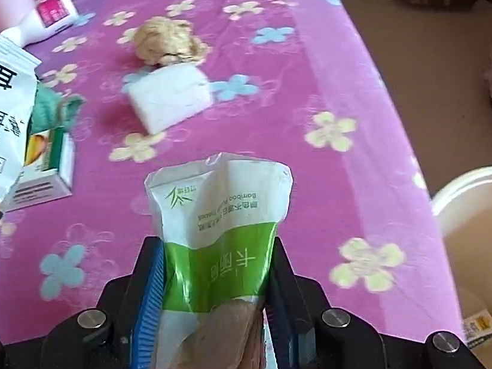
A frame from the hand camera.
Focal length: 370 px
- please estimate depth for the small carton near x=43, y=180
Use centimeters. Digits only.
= 24.5
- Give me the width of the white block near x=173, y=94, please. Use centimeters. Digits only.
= 6.0
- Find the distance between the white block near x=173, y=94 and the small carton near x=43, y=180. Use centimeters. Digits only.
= 11.5
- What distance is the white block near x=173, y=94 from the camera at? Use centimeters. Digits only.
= 27.4
